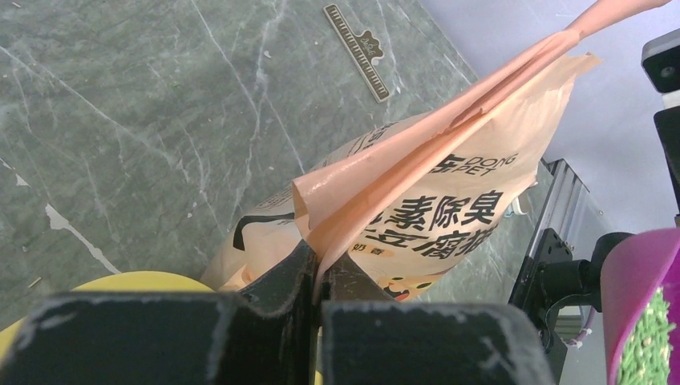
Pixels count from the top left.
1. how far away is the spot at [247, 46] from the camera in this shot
0.388 meters
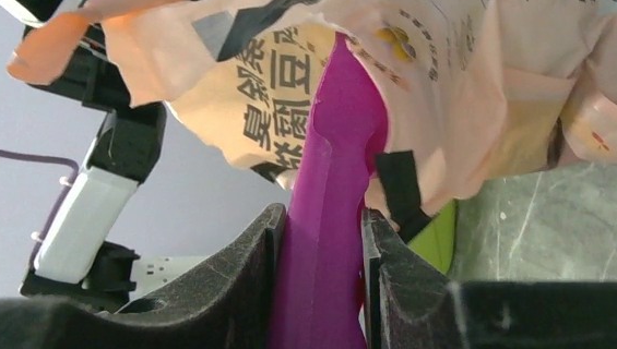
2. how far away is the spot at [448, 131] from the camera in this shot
0.188 meters
